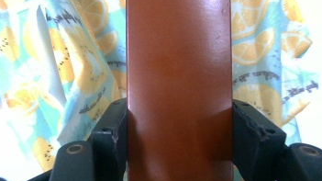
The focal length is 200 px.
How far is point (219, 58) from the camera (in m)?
0.086
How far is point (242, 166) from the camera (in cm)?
7.7
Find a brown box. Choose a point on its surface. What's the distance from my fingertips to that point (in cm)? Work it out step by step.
Where the fingertips would meet: pixel (174, 116), depth ≈ 11.2 cm
Brown box: pixel (180, 86), depth ≈ 8.4 cm
Ahead = object depth - fingertip depth = 8.4 - 11.2 = -2.8 cm
Right of the fingertips ≈ 0.0 cm
Down from the fingertips ≈ -1.4 cm
Distance = sqrt(ahead^2 + right^2 + down^2) = sqrt((-2.8)^2 + 0.0^2 + (-1.4)^2) = 3.1 cm
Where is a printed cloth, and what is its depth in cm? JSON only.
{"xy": [57, 64], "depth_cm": 16.4}
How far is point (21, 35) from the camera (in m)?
0.169
